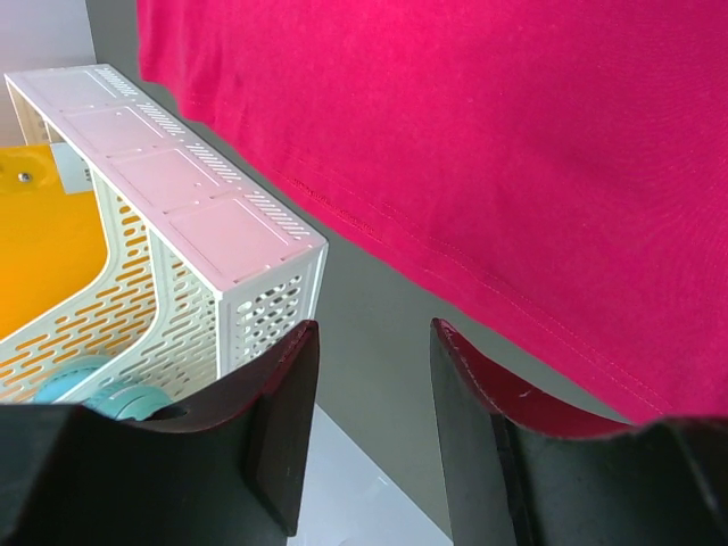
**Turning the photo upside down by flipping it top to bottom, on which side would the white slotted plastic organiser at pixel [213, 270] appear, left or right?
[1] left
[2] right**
1

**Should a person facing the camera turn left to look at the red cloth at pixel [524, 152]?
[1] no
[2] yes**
2

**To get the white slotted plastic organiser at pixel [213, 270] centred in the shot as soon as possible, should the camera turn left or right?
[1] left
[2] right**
1

